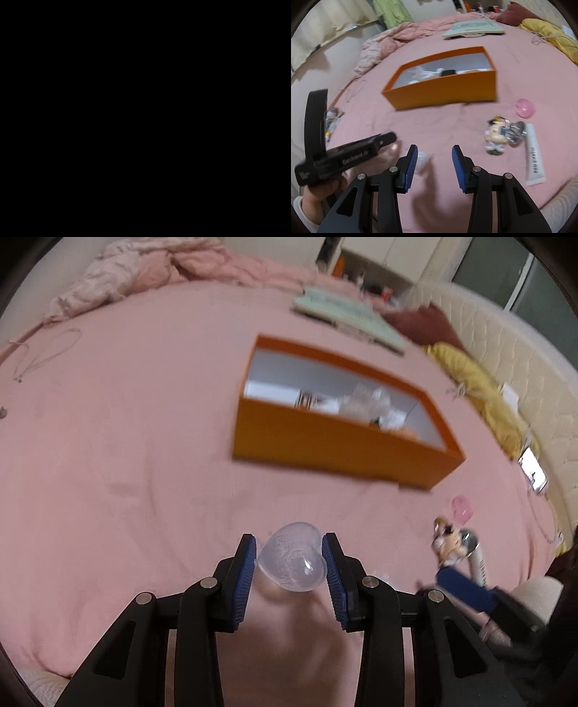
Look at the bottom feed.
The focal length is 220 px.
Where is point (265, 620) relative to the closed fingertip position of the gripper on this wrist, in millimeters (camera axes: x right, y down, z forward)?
(-14, 46, -16)

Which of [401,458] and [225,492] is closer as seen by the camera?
[225,492]

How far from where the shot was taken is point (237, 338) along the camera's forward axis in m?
0.30

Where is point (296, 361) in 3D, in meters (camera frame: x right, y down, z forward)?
(0.009, -0.141, 0.231)

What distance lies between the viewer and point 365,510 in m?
0.18

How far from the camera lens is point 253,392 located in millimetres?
228

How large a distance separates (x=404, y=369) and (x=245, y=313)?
0.41 m

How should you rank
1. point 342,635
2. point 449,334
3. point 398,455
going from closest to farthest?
point 342,635
point 398,455
point 449,334

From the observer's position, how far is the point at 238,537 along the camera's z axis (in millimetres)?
140

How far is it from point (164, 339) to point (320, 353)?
0.820ft

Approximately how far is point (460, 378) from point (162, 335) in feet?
3.01

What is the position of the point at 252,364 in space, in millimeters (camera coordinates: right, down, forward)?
(-42, -138, 232)

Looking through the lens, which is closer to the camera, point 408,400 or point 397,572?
point 397,572

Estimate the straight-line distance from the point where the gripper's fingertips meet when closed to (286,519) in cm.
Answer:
2.8

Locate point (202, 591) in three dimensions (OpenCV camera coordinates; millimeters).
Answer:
(-30, 37, 67)

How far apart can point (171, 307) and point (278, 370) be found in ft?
1.36

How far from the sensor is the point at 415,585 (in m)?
0.15

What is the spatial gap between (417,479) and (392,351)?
50.6cm

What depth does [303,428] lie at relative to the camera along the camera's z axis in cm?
16.2

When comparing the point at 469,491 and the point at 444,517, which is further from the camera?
the point at 469,491

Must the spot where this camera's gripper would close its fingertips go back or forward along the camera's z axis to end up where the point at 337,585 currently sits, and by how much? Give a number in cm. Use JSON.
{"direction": "back", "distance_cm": 5.5}

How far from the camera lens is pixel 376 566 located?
15.3cm

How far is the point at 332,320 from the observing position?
1.603 feet

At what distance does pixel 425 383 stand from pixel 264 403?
51.7 cm

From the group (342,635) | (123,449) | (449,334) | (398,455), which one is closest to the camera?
(342,635)

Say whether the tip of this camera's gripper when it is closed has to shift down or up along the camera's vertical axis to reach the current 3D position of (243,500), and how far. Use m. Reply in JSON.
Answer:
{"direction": "up", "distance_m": 0.022}

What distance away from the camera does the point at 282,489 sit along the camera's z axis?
0.17m
